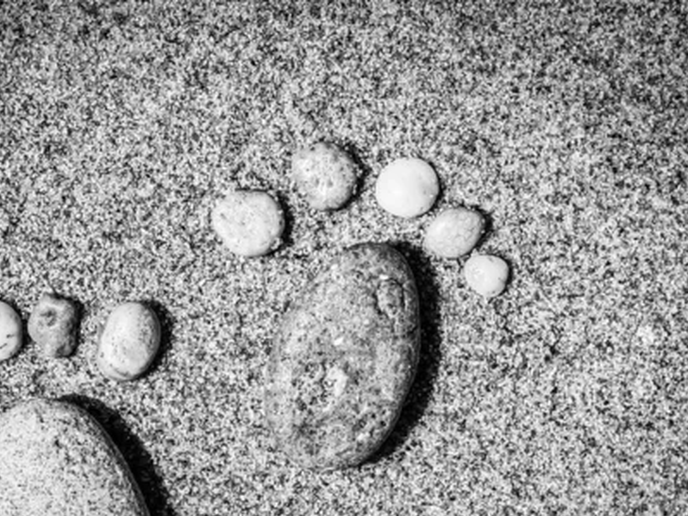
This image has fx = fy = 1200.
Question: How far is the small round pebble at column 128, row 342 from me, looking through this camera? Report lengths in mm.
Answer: 313 mm

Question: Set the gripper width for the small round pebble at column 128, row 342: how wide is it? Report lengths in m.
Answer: 0.015 m

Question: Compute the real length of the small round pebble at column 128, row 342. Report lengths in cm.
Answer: 2.1 cm

